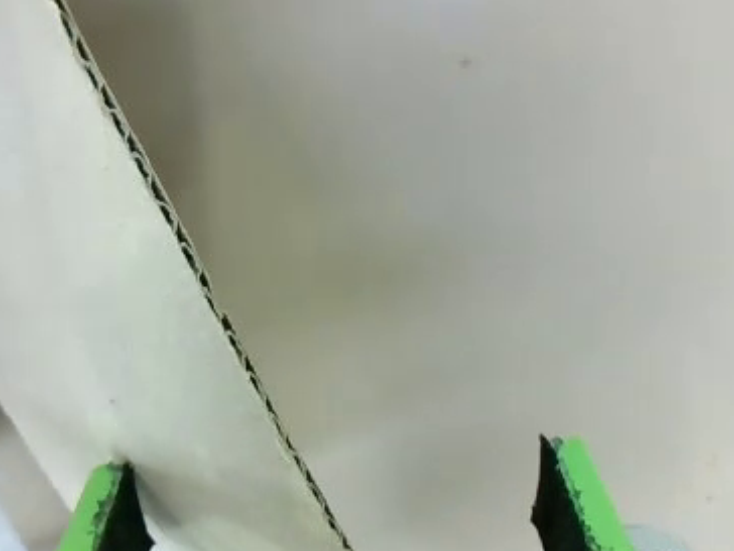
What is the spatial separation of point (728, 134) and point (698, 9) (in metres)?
0.057

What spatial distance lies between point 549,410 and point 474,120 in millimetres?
133

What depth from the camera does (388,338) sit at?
0.988ft

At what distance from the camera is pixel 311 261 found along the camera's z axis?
11.38 inches

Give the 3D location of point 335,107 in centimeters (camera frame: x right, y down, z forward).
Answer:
(-1.1, -6.4, 27.5)

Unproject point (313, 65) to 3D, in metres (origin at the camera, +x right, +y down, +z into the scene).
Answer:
(-0.019, -0.079, 0.270)

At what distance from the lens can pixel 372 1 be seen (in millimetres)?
266

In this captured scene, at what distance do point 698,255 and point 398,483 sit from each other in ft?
0.560

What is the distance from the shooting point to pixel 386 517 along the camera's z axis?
32.3 cm

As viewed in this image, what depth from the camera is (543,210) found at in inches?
11.68

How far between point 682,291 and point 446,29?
0.516 feet

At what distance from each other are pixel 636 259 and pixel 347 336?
13.0 cm

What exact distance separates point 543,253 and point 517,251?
12 millimetres

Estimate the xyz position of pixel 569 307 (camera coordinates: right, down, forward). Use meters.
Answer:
(0.088, 0.013, 0.309)

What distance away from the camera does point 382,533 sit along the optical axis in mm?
325

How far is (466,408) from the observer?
12.37 inches

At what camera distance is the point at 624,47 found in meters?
0.284

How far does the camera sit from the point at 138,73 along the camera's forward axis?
10.30 inches
